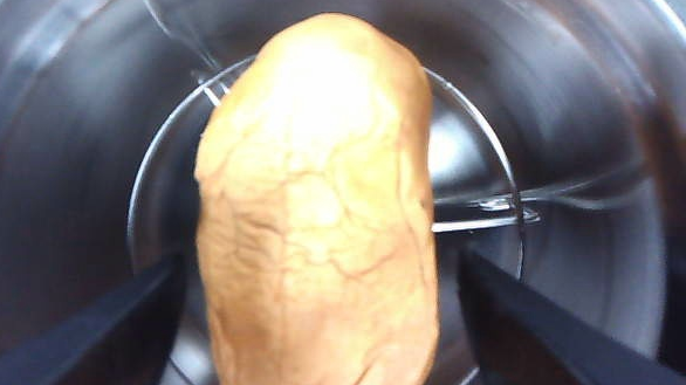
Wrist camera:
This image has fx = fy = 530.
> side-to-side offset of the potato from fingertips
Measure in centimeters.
left: 0.2
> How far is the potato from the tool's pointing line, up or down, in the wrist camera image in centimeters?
up: 2.2
